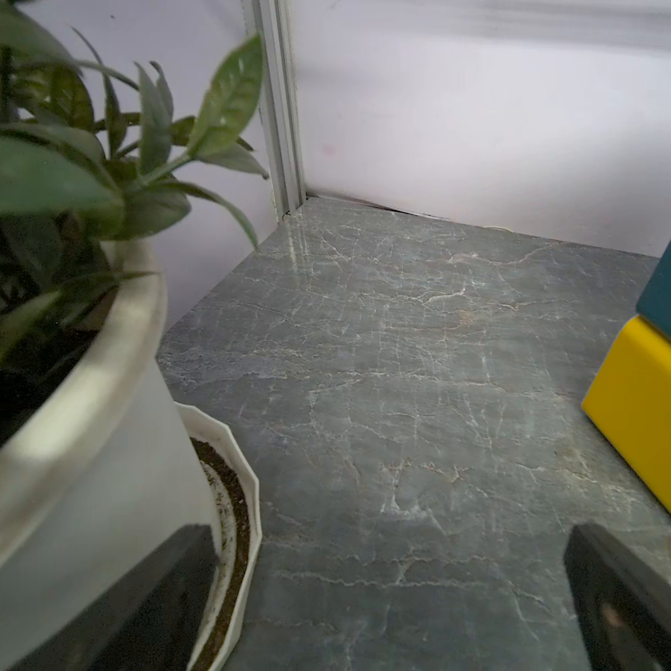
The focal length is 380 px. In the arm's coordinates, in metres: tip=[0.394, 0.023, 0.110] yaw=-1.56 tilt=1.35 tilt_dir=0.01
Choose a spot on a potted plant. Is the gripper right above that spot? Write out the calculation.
Potted plant: pixel (3, 197)
Where the gripper would land: (377, 651)
Error right in the image ~ -0.046 m
Error up in the image ~ 0.001 m
Image right, in the arm's axes = (cos(yaw), sin(yaw)) = (cos(-1.56), sin(-1.56)) = (0.011, -1.000)
Image up, in the arm's axes = (-sin(yaw), cos(yaw)) = (1.000, 0.011)
Move = error right * image right + error up * image up = -0.046 * (0.011, -1.000) + 0.001 * (1.000, 0.011) = (0.000, 0.046) m
Target = tip + move = (0.394, 0.023) + (0.000, 0.046) = (0.394, 0.069) m
Distance to move = sqrt(0.000**2 + 0.046**2) = 0.046 m
Lined up (within 0.02 m)? 0.046 >= 0.02, so no
